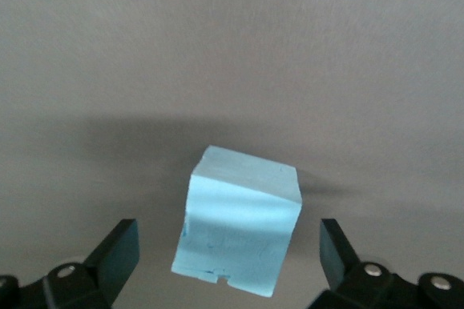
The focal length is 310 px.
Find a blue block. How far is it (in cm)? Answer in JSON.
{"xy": [244, 202], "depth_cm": 15.8}
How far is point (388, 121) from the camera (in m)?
0.21
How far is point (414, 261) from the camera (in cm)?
22.9
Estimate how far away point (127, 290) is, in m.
0.24
